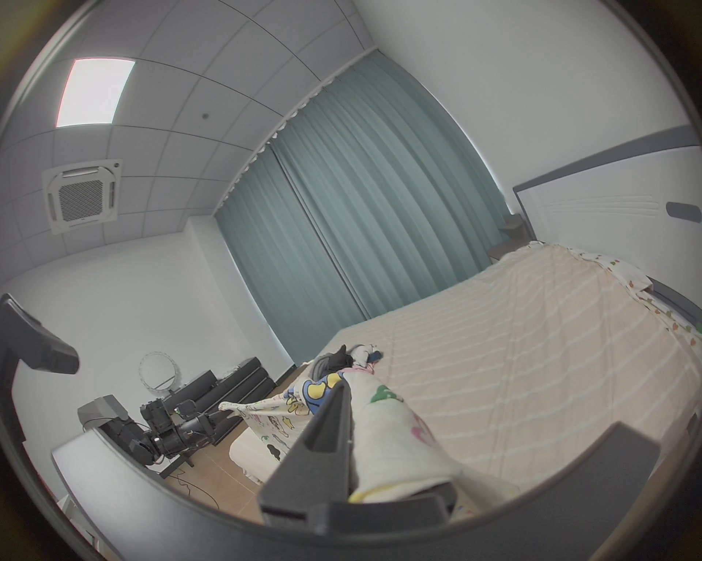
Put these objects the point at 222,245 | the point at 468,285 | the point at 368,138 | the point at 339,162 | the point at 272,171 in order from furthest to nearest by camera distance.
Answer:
the point at 222,245, the point at 272,171, the point at 339,162, the point at 368,138, the point at 468,285

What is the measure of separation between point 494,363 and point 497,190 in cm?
156.3

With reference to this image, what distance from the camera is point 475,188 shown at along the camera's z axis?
136.9 cm

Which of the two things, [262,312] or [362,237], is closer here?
[362,237]

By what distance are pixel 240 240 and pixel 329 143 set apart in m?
1.861

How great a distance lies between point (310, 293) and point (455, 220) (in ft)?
5.782

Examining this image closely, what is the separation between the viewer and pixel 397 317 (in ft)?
4.751

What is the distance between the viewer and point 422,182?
1509 millimetres

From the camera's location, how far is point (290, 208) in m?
2.076

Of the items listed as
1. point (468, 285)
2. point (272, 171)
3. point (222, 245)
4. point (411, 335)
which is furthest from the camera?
point (222, 245)

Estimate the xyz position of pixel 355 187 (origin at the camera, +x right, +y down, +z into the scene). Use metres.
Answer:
(0.047, -0.914, 1.743)

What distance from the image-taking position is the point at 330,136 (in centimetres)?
168.5

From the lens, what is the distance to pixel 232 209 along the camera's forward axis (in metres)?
2.480

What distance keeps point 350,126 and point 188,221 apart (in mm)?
2725

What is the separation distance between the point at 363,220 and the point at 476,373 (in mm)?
1599

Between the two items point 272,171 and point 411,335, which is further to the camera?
point 272,171

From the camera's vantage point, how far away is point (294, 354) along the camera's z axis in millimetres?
2702

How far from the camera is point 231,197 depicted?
2432mm

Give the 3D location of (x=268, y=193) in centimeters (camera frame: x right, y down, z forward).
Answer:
(-103.7, -110.8, 214.5)

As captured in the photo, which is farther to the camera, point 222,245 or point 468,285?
point 222,245

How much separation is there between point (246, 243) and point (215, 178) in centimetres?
102.6

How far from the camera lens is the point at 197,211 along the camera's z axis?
7.649 feet

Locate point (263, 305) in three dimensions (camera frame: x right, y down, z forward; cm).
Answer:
(-130.6, 36.3, 266.9)
